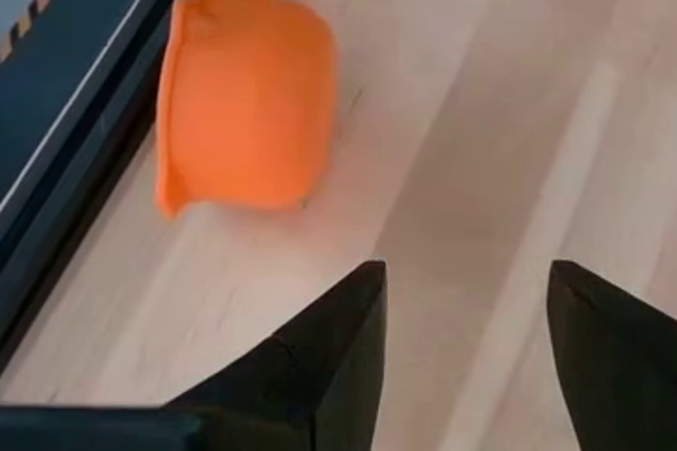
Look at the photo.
- how much do i slide the jaws over and up or down so they're lined up on the black frame rail near x=91, y=82
I need it in centimeters.
= left 12.8, then up 1.4
- In the direction the gripper is pointing, how far off is the black frame rail near x=91, y=82, in centimeters? Digits only.
= 12.2
